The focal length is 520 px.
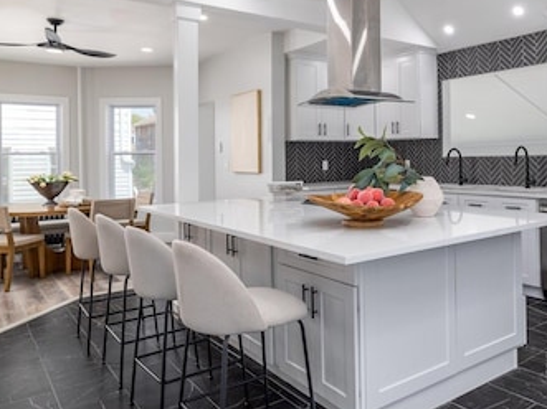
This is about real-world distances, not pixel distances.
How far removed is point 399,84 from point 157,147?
13.6 feet

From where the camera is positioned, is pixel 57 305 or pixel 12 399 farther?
pixel 57 305

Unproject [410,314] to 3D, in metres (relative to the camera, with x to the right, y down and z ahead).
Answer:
(0.64, 0.51, 2.37)

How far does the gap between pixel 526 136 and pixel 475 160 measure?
2.26ft

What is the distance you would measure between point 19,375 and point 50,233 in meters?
3.10

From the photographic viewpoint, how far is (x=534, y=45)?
4526 millimetres

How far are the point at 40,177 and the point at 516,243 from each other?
5.58 m

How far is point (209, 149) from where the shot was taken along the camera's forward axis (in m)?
7.73

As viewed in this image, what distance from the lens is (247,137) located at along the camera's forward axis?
6.20m

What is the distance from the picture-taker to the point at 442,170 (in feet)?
18.9

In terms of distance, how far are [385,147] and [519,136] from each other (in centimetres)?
284

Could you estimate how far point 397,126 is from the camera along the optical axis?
582 cm

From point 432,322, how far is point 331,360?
1.66ft

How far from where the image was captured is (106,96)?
827 cm

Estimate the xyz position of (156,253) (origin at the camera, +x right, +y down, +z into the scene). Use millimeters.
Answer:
(-533, 223, 2634)

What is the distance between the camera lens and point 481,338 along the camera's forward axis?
264cm

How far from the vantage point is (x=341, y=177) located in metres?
6.45

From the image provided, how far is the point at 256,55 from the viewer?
19.9 ft

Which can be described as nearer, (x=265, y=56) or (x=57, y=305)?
(x=57, y=305)

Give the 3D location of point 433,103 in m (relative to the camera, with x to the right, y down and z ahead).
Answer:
(1.82, -1.15, 5.62)

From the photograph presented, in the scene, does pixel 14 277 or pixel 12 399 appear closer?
pixel 12 399

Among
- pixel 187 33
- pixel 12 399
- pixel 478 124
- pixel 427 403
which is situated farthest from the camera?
pixel 478 124

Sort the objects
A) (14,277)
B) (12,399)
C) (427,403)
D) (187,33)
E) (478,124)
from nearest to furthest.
(427,403) < (12,399) < (187,33) < (478,124) < (14,277)
